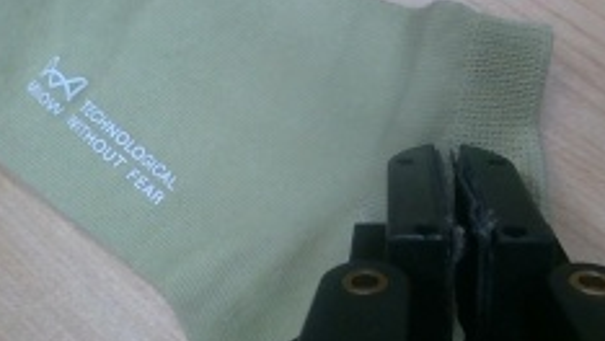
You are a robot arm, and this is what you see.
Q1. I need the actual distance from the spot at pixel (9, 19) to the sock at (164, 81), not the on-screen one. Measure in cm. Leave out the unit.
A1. 4.1

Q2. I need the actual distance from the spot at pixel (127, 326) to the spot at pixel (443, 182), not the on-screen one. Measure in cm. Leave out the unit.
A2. 7.0

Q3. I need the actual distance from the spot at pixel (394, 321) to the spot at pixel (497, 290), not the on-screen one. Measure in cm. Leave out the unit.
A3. 1.8

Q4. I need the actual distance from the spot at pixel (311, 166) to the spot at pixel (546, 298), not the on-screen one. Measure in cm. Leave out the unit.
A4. 5.0

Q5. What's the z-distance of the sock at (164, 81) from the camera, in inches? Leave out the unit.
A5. 5.1

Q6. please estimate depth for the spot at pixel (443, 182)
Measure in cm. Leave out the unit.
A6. 8.7

